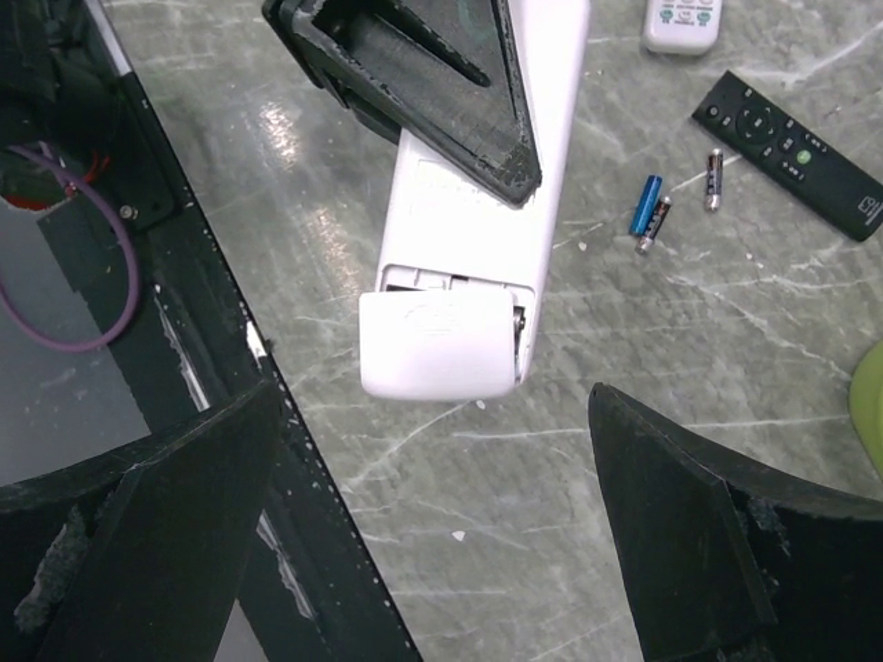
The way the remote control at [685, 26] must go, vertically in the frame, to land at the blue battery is down.
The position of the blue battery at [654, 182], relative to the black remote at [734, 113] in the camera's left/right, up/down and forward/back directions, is 53 mm left, 46 mm down and 10 mm forward.
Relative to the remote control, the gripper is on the left.
